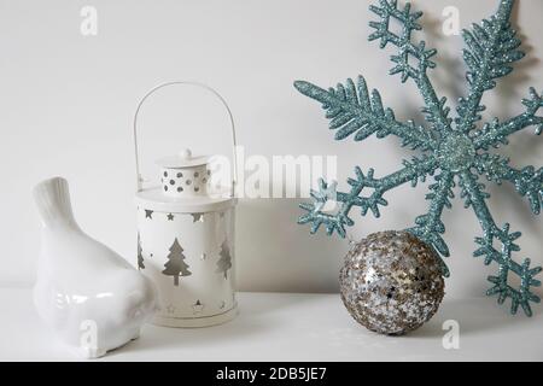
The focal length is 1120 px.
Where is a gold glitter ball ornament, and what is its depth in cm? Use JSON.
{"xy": [391, 282], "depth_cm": 84.3}
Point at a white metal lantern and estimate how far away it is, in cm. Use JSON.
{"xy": [187, 237], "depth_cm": 88.9}
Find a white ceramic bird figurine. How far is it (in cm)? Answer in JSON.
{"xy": [85, 281], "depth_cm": 84.1}
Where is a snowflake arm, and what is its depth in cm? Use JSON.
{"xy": [501, 255], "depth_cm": 94.3}
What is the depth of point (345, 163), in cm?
97.9
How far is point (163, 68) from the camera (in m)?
0.978
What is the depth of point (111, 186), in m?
0.996
